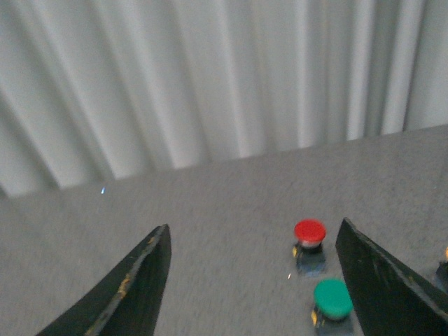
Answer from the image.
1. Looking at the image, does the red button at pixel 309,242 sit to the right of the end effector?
yes
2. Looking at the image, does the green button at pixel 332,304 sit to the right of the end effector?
yes
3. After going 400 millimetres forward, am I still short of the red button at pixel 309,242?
no
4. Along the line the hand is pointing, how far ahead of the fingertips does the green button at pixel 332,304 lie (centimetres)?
The forward offset of the green button at pixel 332,304 from the gripper's fingertips along the gripper's axis is 8.6 centimetres.
